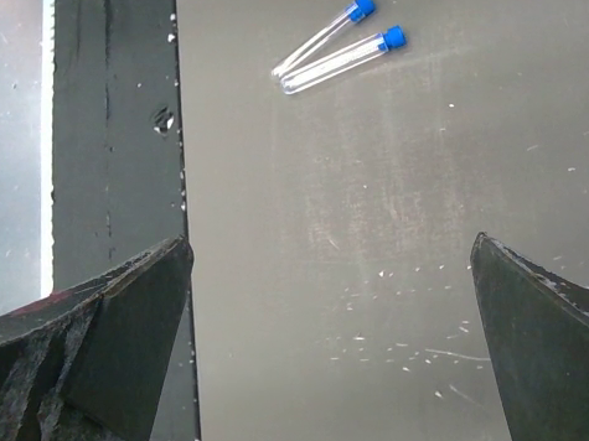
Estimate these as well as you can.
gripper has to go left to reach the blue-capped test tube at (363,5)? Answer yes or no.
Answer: No
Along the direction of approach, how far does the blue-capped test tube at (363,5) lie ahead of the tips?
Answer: 0.213 m
